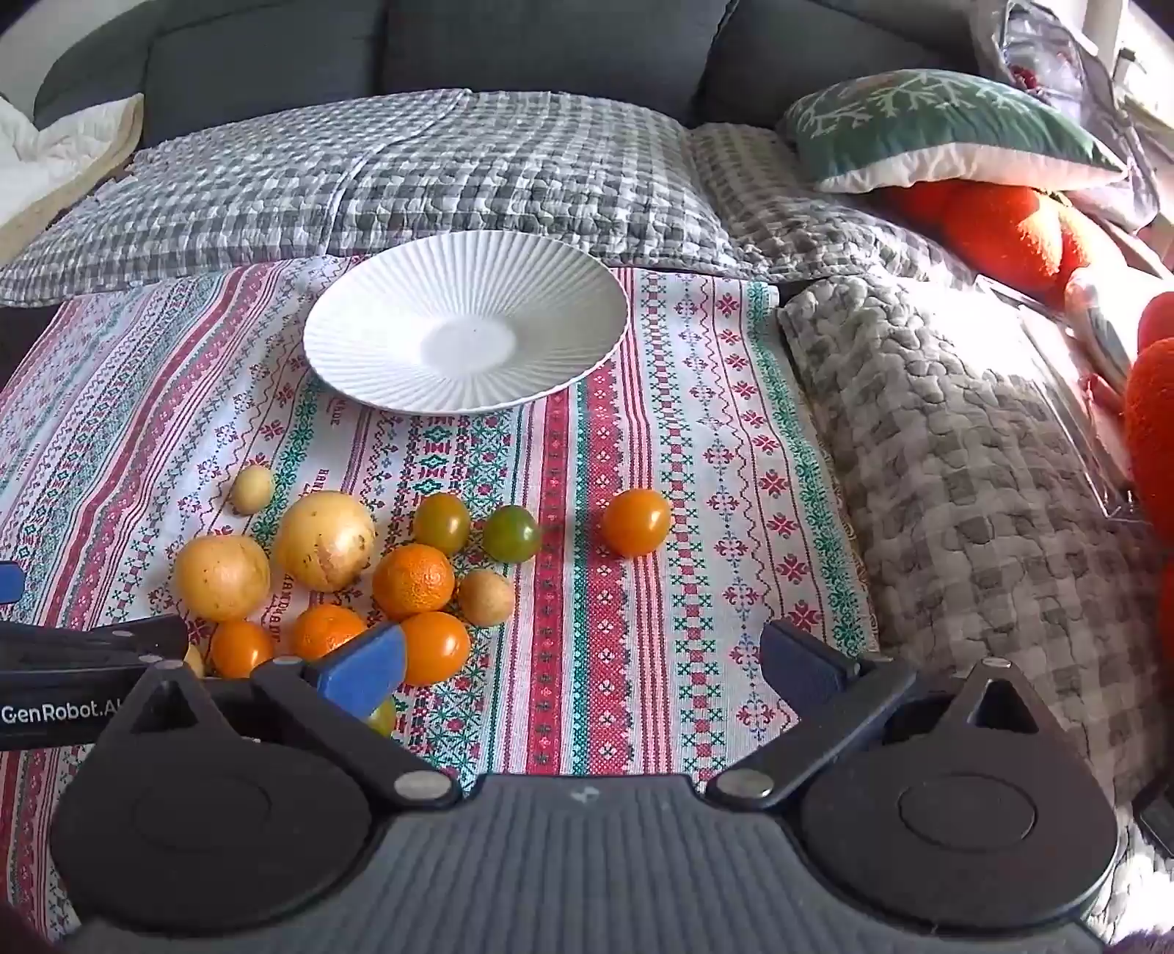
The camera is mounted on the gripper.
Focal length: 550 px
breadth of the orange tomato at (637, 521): 31 millimeters
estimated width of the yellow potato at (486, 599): 25 millimeters
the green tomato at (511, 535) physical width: 27 millimeters
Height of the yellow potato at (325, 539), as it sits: 31 millimeters
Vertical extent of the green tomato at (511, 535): 18 millimeters
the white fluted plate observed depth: 375 millimeters
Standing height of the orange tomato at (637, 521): 23 millimeters
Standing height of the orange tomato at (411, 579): 30 millimeters
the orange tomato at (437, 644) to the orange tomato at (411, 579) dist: 30 millimeters
